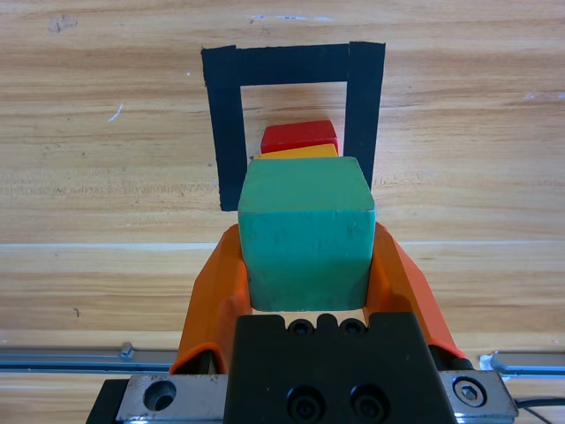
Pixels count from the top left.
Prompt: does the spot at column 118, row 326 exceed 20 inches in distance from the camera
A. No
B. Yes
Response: A

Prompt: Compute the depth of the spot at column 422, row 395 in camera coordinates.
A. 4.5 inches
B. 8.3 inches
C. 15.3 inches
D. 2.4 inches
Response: D

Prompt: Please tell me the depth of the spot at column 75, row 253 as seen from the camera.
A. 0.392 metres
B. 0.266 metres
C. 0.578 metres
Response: B

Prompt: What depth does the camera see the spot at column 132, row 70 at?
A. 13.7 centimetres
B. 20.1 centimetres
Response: B

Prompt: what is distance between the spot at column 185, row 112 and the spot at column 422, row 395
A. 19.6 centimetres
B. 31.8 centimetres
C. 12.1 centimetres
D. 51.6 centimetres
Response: A

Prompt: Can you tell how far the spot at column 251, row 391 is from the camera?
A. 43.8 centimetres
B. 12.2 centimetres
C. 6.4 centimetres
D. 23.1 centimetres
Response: C

